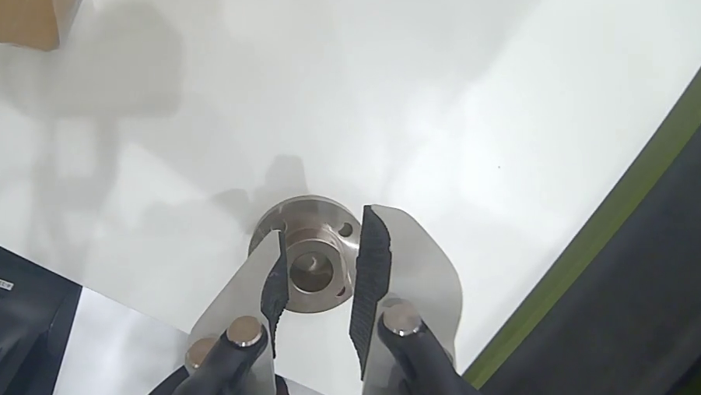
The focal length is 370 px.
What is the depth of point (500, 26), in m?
0.151
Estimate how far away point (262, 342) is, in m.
0.083
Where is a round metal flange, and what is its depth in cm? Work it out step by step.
Location: (319, 228)
Edges: (280, 202), (345, 300)
Size in pixels = √((345 - 280)² + (300 - 202)²) = 118 px
Real size ≈ 5.5 cm
Distance from the camera = focal length × real size / size in pixels = 370 × 5.5 / 118 = 17.2 cm
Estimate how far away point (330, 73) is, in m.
0.152
